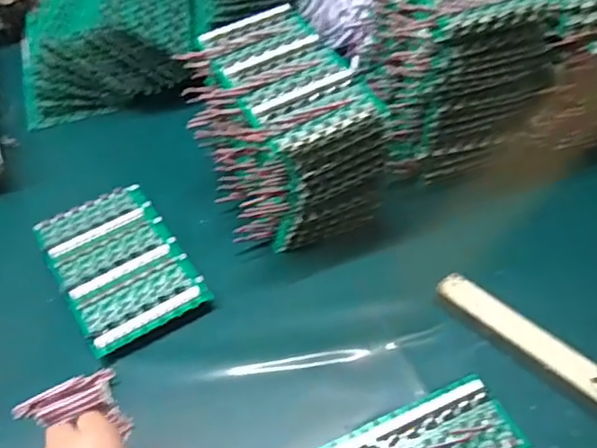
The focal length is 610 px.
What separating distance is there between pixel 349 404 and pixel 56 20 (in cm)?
53.7

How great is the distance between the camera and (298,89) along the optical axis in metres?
0.547

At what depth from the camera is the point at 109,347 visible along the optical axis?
0.514 metres

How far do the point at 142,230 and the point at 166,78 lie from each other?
8.42 inches

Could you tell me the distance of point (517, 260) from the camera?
58.4cm

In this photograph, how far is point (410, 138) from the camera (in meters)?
0.632

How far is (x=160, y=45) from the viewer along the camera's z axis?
70.1 cm

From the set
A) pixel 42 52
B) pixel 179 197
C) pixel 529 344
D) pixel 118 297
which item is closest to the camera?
pixel 529 344

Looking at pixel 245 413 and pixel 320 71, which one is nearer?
pixel 245 413

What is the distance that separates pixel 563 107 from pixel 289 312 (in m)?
0.364

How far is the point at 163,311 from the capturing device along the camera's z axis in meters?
0.537

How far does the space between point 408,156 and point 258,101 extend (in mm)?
182

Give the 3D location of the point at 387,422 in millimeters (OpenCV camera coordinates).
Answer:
(68, 152, 465)

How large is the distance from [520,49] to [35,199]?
52.6 centimetres

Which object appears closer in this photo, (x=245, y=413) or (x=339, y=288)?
(x=245, y=413)

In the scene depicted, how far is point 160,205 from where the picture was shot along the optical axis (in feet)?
2.081

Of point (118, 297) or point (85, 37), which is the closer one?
point (118, 297)

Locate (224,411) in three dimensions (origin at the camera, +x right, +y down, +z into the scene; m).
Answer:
(-0.061, 0.155, 0.503)

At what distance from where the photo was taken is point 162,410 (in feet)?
1.624

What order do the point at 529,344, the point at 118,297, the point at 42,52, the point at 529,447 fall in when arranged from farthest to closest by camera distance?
the point at 42,52, the point at 118,297, the point at 529,344, the point at 529,447

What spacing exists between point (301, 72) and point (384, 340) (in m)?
0.254

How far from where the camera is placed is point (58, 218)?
624 millimetres

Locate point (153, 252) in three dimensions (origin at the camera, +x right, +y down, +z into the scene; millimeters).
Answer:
(-139, 27, 582)
